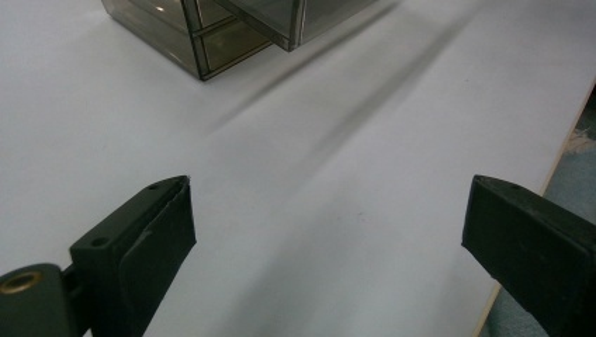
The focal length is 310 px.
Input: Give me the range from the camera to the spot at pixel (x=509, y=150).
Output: Its depth is about 20.3 cm.
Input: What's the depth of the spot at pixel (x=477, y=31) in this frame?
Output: Around 29.0 cm.
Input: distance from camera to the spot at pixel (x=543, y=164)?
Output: I'd say 19.8 cm.
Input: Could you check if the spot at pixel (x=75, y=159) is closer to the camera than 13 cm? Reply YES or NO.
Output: NO
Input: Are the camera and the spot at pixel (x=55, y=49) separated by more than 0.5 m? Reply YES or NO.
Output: NO
